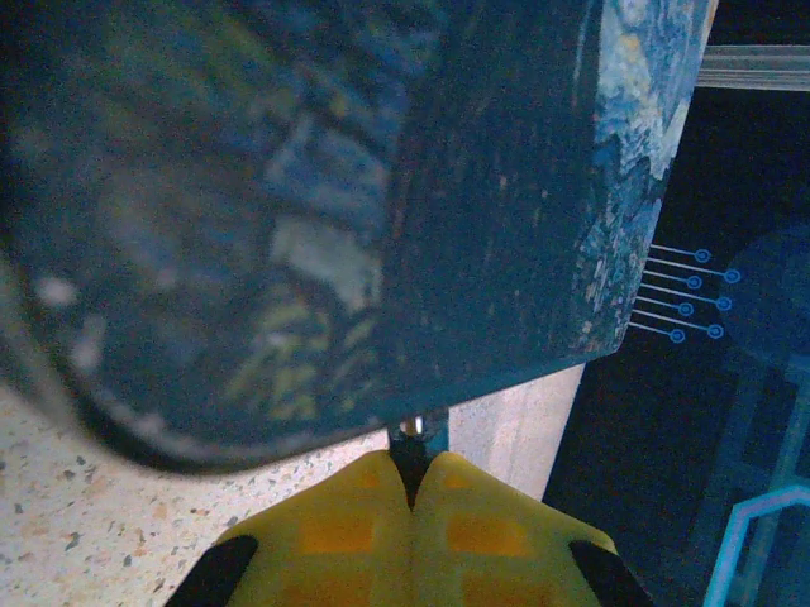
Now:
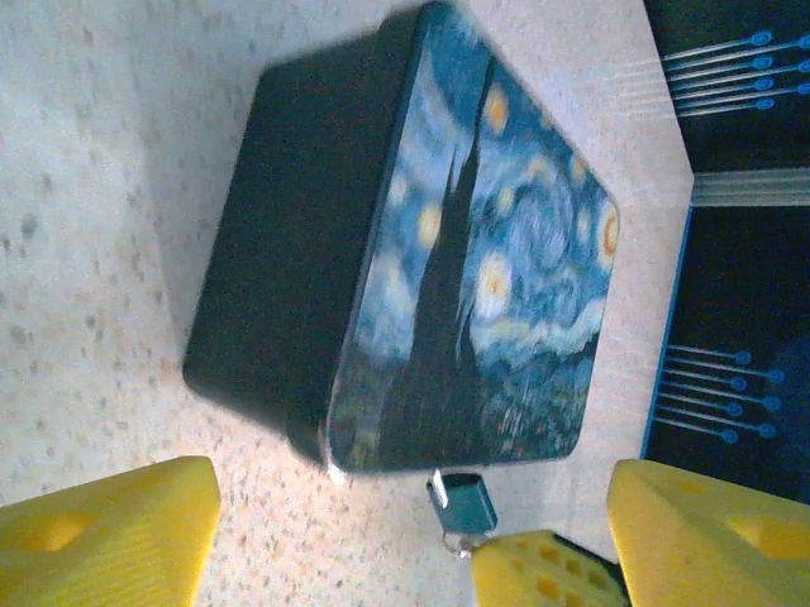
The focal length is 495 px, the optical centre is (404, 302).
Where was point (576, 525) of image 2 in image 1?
[529, 424]
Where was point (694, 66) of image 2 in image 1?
out of view
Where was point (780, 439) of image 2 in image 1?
[726, 340]
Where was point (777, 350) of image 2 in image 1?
[739, 249]
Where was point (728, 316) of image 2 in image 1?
[693, 211]
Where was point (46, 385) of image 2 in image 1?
out of view
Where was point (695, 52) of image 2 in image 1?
out of view
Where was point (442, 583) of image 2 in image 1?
hidden
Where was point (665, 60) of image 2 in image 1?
out of view
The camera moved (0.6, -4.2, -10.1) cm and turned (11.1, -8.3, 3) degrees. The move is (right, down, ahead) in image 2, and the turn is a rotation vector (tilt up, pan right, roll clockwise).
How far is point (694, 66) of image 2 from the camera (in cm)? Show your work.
In image 1: out of view, so can't triangulate
Depth by eye ~ 56.1 cm
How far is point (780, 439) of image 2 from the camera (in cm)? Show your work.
In image 1: (726, 340)
Lens distortion: small
With the camera's turn undone = (726, 340) rotated by (-11.1, 8.3, -3) degrees = (858, 428)
Shift in x = 858 - 780 = 78 px
Pixels from centre = 858 - 404 = 454 px
Depth = (focal length * move right - pixels from centre * move ahead) / shift = (495 * 0.6 - 454 * (-10.1)) / 78 = (297 - (-4585.4)) / 78 = 4882.4 / 78 = 62.6 cm
